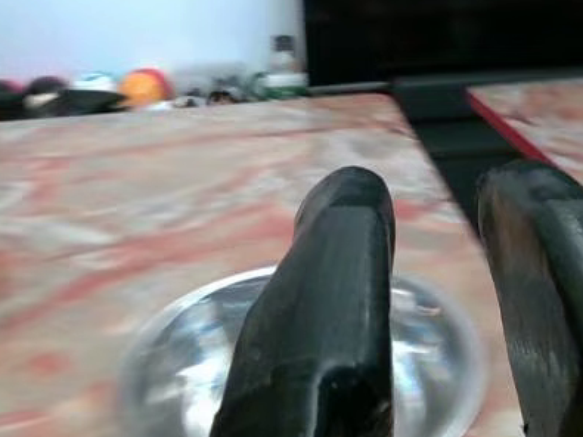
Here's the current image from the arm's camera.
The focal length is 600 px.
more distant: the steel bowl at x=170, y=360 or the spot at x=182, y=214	the spot at x=182, y=214
